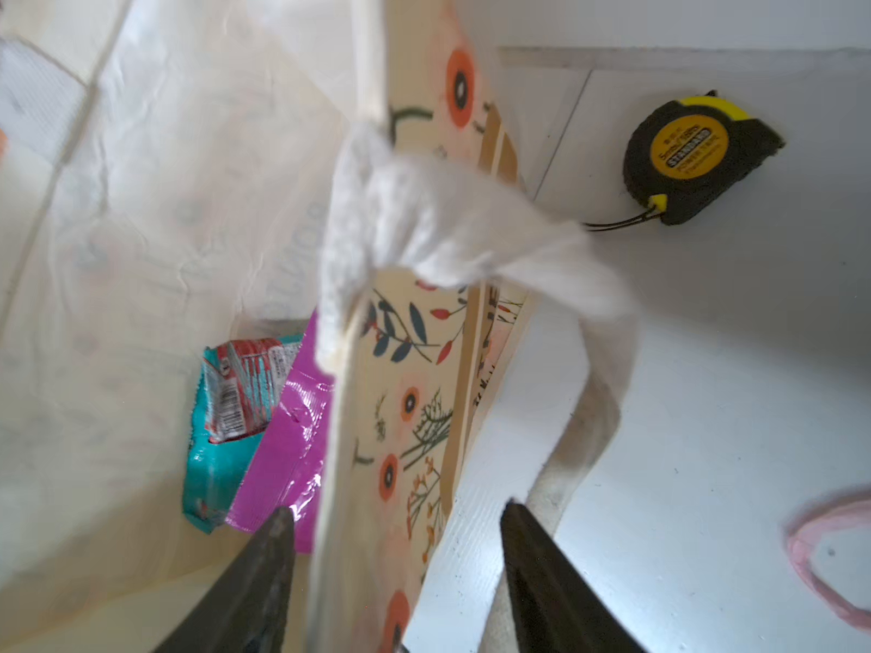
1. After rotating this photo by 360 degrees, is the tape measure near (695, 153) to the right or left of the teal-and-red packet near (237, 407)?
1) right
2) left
1
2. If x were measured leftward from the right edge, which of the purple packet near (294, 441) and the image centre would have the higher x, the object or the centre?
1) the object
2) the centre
1
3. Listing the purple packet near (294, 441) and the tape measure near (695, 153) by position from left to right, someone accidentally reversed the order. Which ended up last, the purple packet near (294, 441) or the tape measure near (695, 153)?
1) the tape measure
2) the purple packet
2
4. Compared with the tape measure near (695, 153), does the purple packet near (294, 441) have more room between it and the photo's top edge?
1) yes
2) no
1
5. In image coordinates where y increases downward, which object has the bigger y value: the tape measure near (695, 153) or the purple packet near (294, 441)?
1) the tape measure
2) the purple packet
2
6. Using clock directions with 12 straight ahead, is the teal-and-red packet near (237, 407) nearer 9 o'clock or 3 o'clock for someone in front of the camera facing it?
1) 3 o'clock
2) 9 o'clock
1
